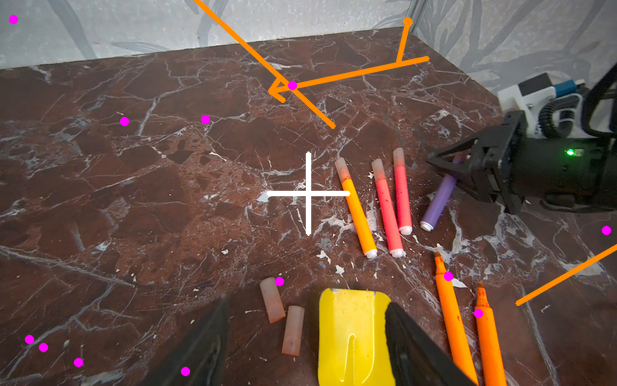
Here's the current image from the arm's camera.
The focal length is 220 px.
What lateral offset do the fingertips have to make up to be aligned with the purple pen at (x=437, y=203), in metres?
0.167 m to the right
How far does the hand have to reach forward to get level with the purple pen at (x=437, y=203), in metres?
around 0.175 m
